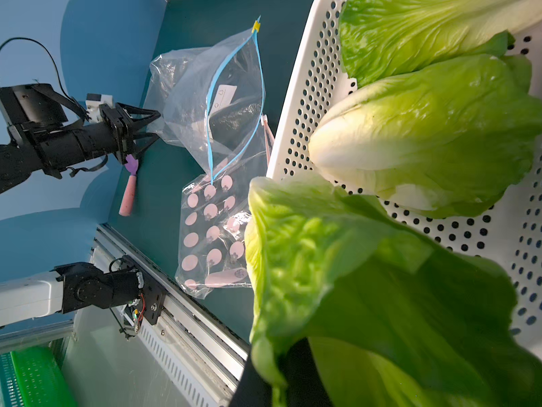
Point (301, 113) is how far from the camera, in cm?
27.2 centimetres
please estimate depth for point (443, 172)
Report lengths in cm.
18.0 centimetres
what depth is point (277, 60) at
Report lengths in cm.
39.2 centimetres
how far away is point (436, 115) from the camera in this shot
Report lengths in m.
0.165 metres
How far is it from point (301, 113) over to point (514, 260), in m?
0.236 metres
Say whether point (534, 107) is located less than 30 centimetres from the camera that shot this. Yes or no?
yes
